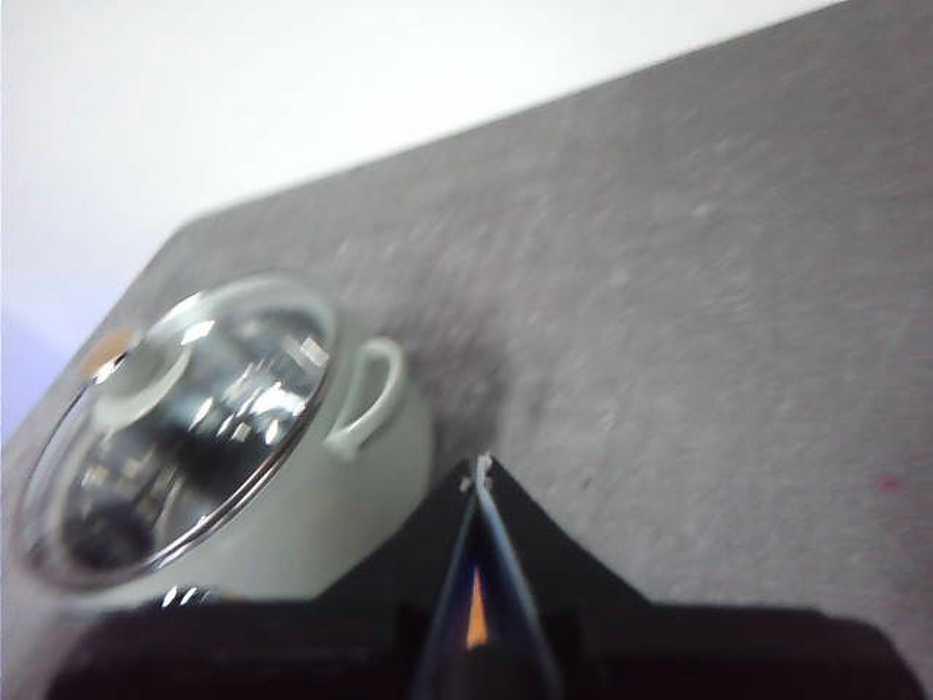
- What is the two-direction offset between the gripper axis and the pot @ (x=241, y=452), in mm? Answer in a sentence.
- The alignment correction needed for the pot @ (x=241, y=452) in the end effector's frame is 175 mm to the left and 177 mm down.
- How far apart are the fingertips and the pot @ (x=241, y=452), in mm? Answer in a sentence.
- The separation between the fingertips and the pot @ (x=241, y=452) measures 401 mm.
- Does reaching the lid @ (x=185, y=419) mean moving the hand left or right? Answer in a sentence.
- With the gripper as reference, the lid @ (x=185, y=419) sits to the left.
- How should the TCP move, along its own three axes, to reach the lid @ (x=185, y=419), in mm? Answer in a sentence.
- Measured from the fingertips in the gripper's own frame, the lid @ (x=185, y=419) lies 214 mm to the left, 152 mm down and 318 mm forward.
